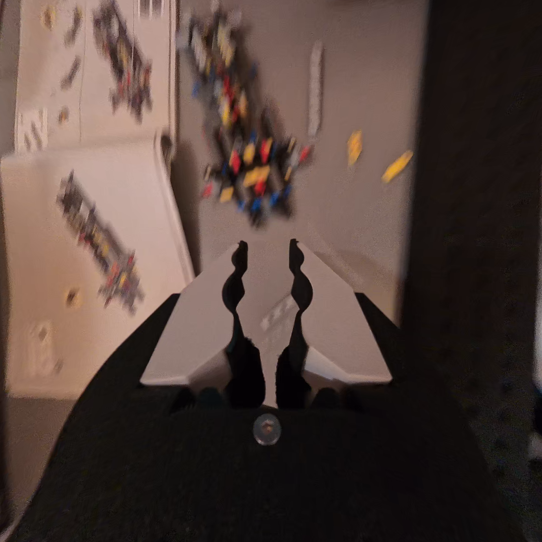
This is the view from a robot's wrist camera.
(1) Quick one: the surface at (114, 199) or the surface at (467, 162), which is farther out from the camera? Tell me briefly.
Solution: The surface at (114, 199), by depth.
(2) Quick one: the surface at (541, 351) or the surface at (19, 384), which is farther out from the camera? Tell me briefly.
Solution: The surface at (19, 384), by depth.
(3) Quick one: the surface at (400, 356) or the surface at (17, 253), which is farther out from the camera? Tell me briefly.
Solution: The surface at (17, 253), by depth.
(4) what is distance of the surface at (240, 319) to the camera
Give it in inches. Tell me briefly.
Solution: Maybe 8.9 inches.
(5) how far apart the surface at (19, 384) and the surface at (400, 356)
Give it in inches. Tell me briefly.
Solution: Estimated: 14.7 inches.
